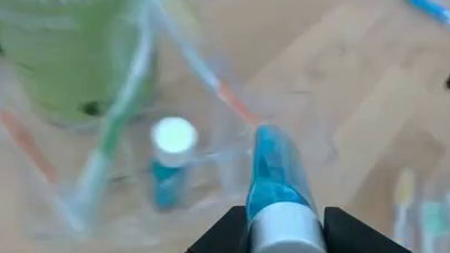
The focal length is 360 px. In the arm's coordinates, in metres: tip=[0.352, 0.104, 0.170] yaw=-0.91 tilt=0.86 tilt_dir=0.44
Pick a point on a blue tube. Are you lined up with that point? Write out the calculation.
Blue tube: pixel (278, 204)
Spot straight below the gripper: (286, 220)
Offset right in the picture ≈ -0.005 m
Offset up in the picture ≈ 0.001 m
Picture right, in the arm's axes = (cos(yaw), sin(yaw)) = (cos(-0.91), sin(-0.91)) = (0.614, -0.790)
Picture up, in the arm's axes = (-sin(yaw), cos(yaw)) = (0.790, 0.614)
Move = offset right · picture right + offset up · picture up = -0.005 · (0.614, -0.790) + 0.001 · (0.790, 0.614) = (-0.002, 0.005) m
New position = tip + move = (0.352, 0.104) + (-0.002, 0.005) = (0.350, 0.109) m
Length of the move = √((-0.002)² + 0.005²) = 0.005 m
Lined up (within 0.02 m)? 0.005 < 0.02, so yes
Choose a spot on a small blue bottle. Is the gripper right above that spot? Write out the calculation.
Small blue bottle: pixel (171, 158)
Spot straight below the gripper: (286, 220)
Offset right in the picture ≈ -0.035 m
Offset up in the picture ≈ 0.055 m
Picture right, in the arm's axes = (cos(yaw), sin(yaw)) = (cos(-0.91), sin(-0.91)) = (0.614, -0.790)
Picture up, in the arm's axes = (-sin(yaw), cos(yaw)) = (0.790, 0.614)
Move = offset right · picture right + offset up · picture up = -0.035 · (0.614, -0.790) + 0.055 · (0.790, 0.614) = (0.022, 0.061) m
New position = tip + move = (0.352, 0.104) + (0.022, 0.061) = (0.374, 0.165) m
Length of the move = √(0.022² + 0.061²) = 0.065 m
Lined up (within 0.02 m)? 0.065 ≥ 0.02, so no
